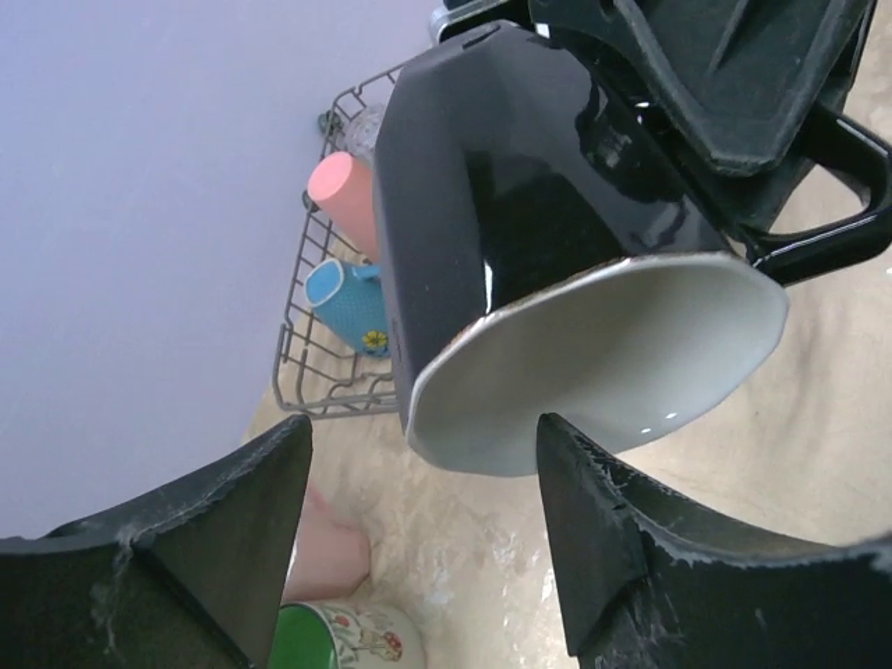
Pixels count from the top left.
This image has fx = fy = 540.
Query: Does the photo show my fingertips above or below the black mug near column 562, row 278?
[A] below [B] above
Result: [A]
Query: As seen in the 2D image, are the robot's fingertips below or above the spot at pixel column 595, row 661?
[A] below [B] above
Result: [B]
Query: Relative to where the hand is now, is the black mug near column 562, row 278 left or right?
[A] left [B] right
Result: [B]
